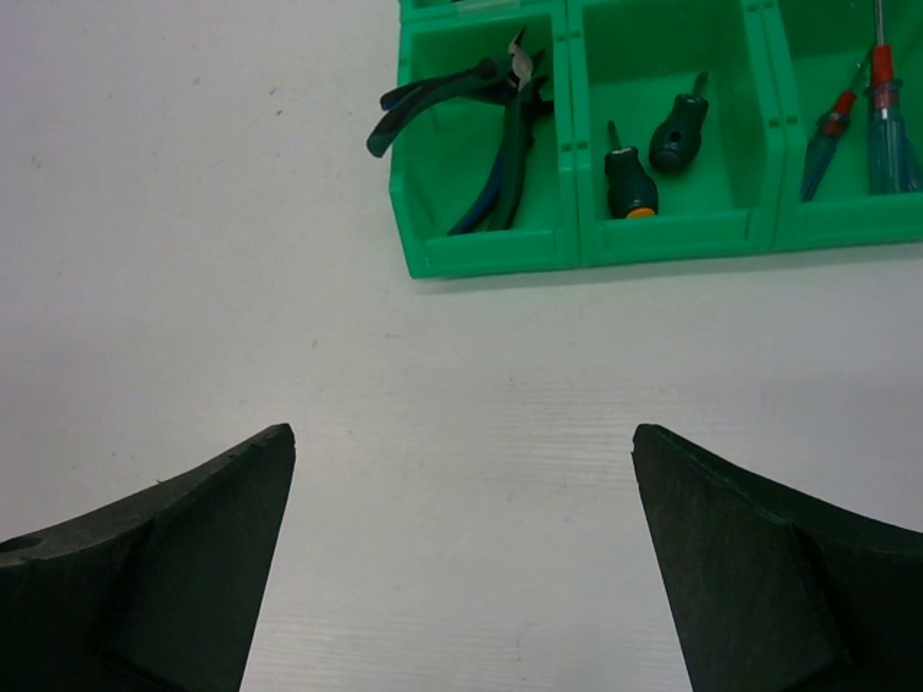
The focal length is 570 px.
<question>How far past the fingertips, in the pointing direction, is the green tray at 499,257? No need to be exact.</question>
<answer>Around 22 cm to go.</answer>
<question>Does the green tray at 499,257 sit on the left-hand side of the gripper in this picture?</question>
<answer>no</answer>
